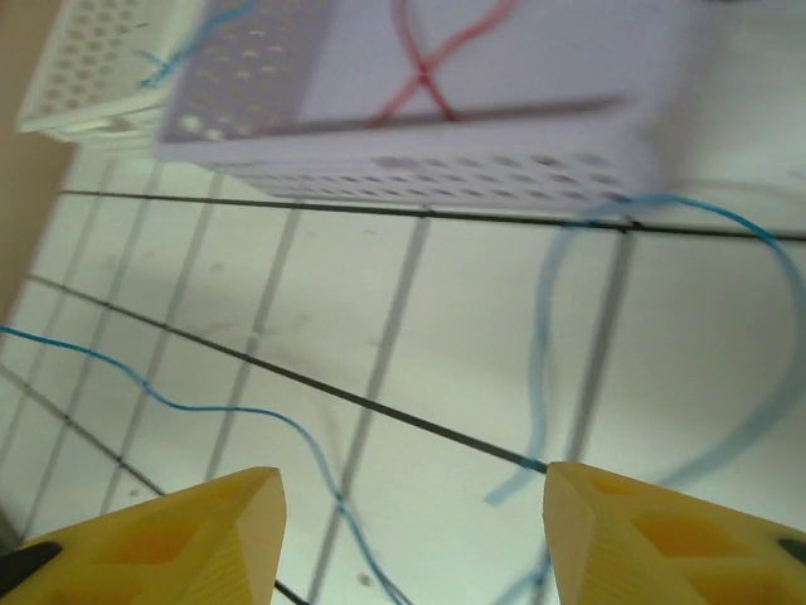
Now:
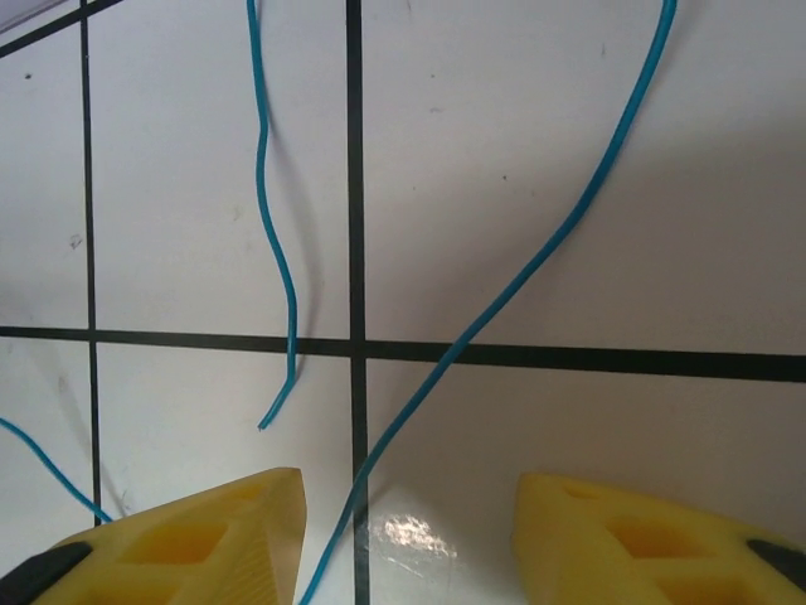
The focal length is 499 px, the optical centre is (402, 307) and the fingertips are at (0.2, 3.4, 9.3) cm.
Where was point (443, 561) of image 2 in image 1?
out of view
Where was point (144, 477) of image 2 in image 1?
[384, 507]
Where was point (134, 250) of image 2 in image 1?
[419, 367]
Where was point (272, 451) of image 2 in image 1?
[499, 525]
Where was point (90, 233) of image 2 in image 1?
[387, 342]
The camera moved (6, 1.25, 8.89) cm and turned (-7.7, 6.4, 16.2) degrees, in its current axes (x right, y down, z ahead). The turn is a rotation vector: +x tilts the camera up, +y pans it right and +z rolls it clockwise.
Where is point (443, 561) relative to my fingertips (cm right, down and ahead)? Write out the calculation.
Same point in image 1: out of view, so can't triangulate
Estimated depth ≈ 9.8 cm
Right of the camera = (x − centre x) × depth ÷ focal length = (443 − 402) × 9.8 ÷ 499 = 0.8 cm
Down from the camera = (y − centre y) × depth ÷ focal length = (561 − 307) × 9.8 ÷ 499 = 5.0 cm
Offset = (right, down, depth) − fingertips = (0.8, 5.0, 9.8) − (0.2, 3.4, 9.3) = (0.6, 1.6, 0.5) cm
If I closed now, would that point be between the fingertips? maybe
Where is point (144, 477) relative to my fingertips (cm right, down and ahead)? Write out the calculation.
Same point in image 1: (384, 507)
Lens distortion: small
With the camera's turn undone = (384, 507) rotated by (7.7, -6.4, -16.2) degrees = (376, 439)
Disparity in x = 376 − 144 = 232 px
Pixels from centre = 376 − 402 = -26 px
Depth = (focal length × move right − pixels from centre × move ahead) ÷ disparity = (499 × 6 − (-26) × 8.89) ÷ 232 = (2994 − (-231.14)) ÷ 232 = 3225.14 ÷ 232 = 13.9 cm
Right of the camera = (x − centre x) × depth ÷ focal length = (144 − 402) × 13.9 ÷ 499 = -7.2 cm
Down from the camera = (y − centre y) × depth ÷ focal length = (477 − 307) × 13.9 ÷ 499 = 4.7 cm
Offset = (right, down, depth) − fingertips = (-7.2, 4.7, 13.9) − (0.2, 3.4, 9.3) = (-7.4, 1.3, 4.6) cm
If I closed now, would that point be between the fingertips? no
